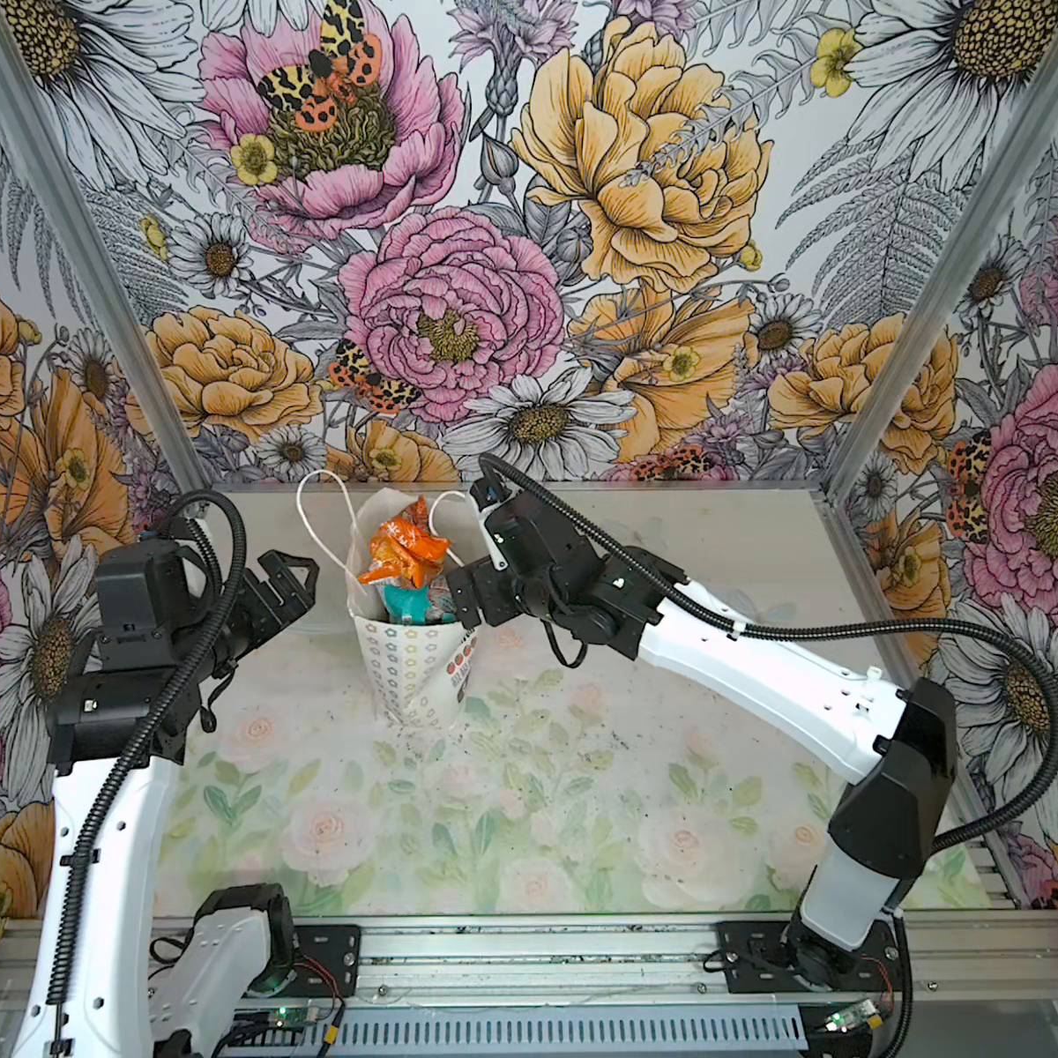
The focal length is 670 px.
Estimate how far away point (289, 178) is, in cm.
86.7
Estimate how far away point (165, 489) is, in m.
1.176
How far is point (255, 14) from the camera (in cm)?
74.1
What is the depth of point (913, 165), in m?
0.860
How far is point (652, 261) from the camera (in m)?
0.953
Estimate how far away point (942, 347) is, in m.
0.991
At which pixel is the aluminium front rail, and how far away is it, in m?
(406, 962), 0.768 m
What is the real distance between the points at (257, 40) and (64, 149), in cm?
28.9
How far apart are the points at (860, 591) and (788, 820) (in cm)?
44.1
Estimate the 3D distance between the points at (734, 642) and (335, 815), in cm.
59.4
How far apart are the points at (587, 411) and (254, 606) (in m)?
0.725
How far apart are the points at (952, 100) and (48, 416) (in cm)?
118.1
